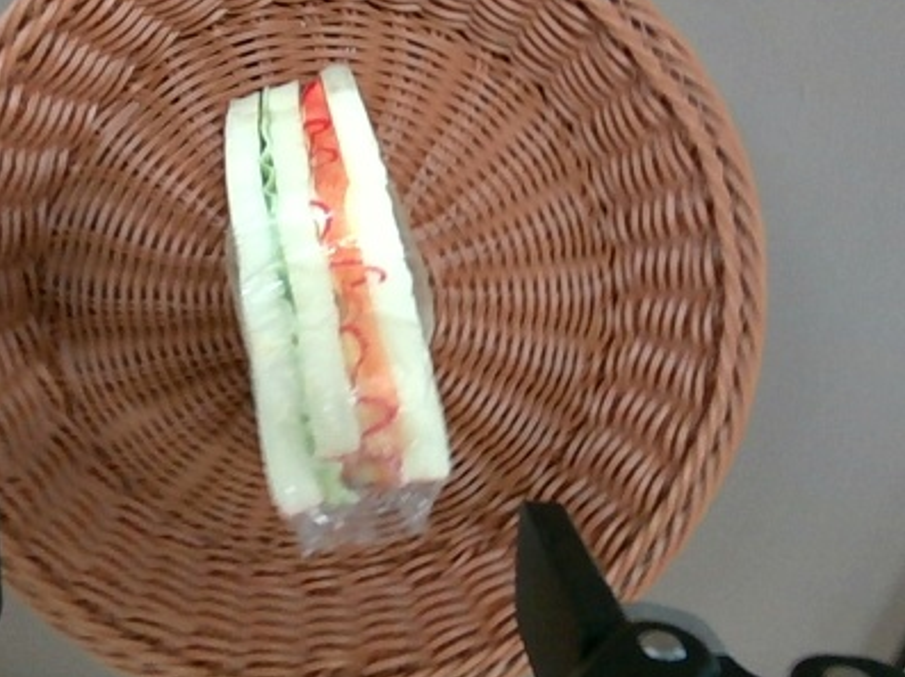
Could you work out how far sideways the hand must move to line up with the sandwich at x=329, y=302? -> Right by 12 millimetres.
Figure out whether the basket at x=51, y=131 lies left or right of the hand. -> Left.
How far away along the pointing direction is the sandwich at x=329, y=302 from the gripper fingertips? -> Approximately 88 millimetres.
In the picture from the camera on the wrist, what's the up/down difference between the basket at x=51, y=131 and the gripper's direction line? -> Up by 63 millimetres.
